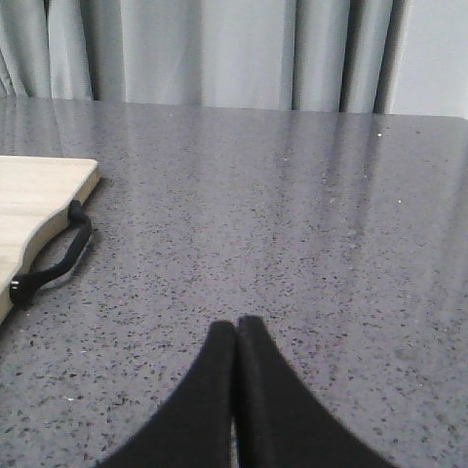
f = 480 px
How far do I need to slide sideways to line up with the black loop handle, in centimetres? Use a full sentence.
The side-to-side move that centers the gripper on the black loop handle is 11.2 cm left.
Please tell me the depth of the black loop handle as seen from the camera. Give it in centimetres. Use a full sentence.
The estimated depth of the black loop handle from the camera is 25.3 cm.
